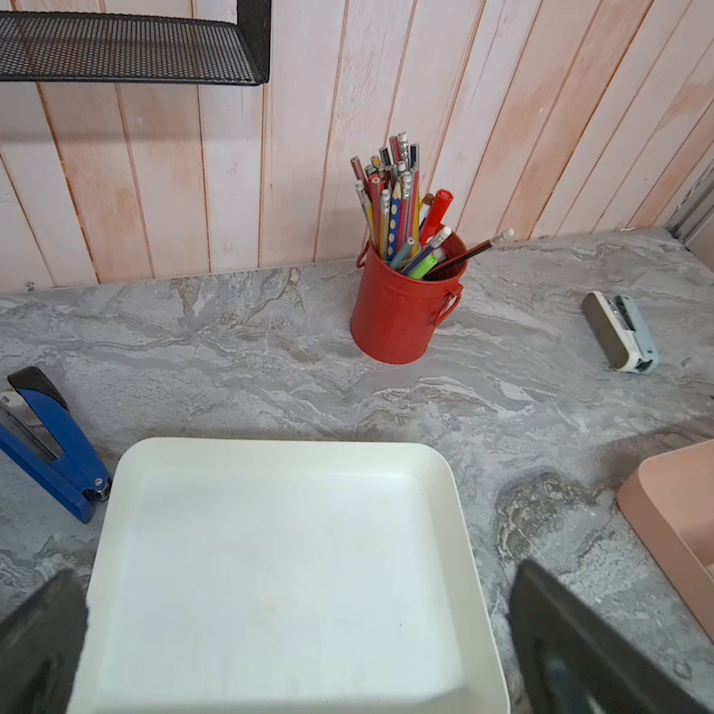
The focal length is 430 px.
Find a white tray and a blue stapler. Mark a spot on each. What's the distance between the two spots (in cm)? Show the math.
White tray: pixel (284, 589), depth ~ 32.1 cm
Blue stapler: pixel (69, 470), depth ~ 34.0 cm
Difference in the image plane ~ 18.5 cm
Depth difference = 34.0 - 32.1 = 1.9 cm
Total distance = sqrt(difference in the image plane**2 + depth difference**2) = sqrt(18.5**2 + 1.9**2) = 18.6 cm
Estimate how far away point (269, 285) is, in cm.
52.2
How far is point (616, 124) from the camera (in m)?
0.551
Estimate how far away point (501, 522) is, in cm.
36.9
